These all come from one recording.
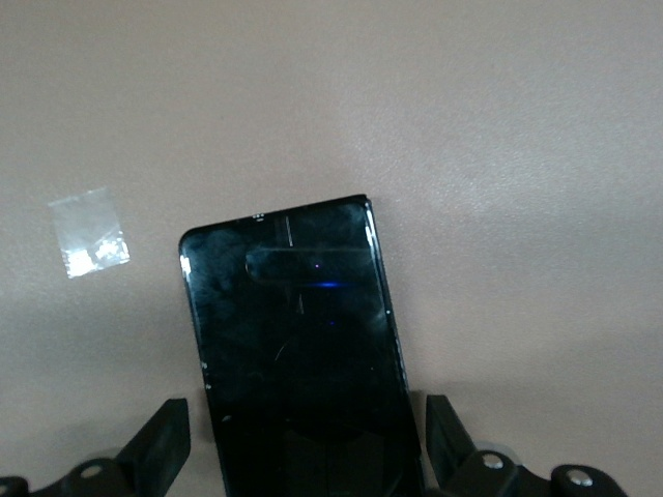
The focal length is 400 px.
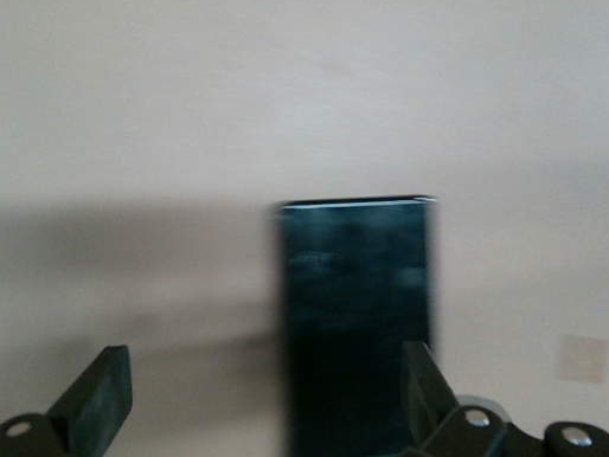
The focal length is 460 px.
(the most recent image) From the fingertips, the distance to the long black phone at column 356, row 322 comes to 60 mm.
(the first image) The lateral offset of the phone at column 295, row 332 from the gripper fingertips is 3 mm left.
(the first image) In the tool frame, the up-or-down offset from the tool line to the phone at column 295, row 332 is 36 mm up.
